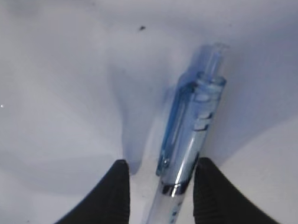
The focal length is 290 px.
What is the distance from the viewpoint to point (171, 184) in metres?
0.117

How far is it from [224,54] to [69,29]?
0.185 ft

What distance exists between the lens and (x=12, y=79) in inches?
4.66

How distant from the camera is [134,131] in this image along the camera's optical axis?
121 mm

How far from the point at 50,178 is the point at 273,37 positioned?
113 mm

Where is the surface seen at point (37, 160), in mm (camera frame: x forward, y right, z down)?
(135, -50, 22)

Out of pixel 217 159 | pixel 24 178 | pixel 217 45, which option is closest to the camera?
pixel 217 45

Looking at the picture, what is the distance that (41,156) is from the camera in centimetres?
13.4

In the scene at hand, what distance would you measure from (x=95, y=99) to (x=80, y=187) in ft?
0.154

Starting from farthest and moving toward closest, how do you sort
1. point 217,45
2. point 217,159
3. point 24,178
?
1. point 24,178
2. point 217,159
3. point 217,45

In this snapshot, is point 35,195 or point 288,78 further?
point 35,195

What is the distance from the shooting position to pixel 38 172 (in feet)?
0.454

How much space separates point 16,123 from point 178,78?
0.238 feet

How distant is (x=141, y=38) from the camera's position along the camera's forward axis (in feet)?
0.337

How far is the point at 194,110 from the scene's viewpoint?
0.334ft

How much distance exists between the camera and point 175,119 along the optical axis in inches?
4.28

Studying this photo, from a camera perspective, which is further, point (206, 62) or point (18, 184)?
point (18, 184)

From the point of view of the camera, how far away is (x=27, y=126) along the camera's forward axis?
128mm

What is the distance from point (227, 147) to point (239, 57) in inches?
1.49

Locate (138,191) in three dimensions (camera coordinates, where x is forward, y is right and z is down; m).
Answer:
(0.135, -0.005, 0.037)

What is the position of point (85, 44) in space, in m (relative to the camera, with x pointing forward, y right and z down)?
(0.107, -0.023, -0.025)

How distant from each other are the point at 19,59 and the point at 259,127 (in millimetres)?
97
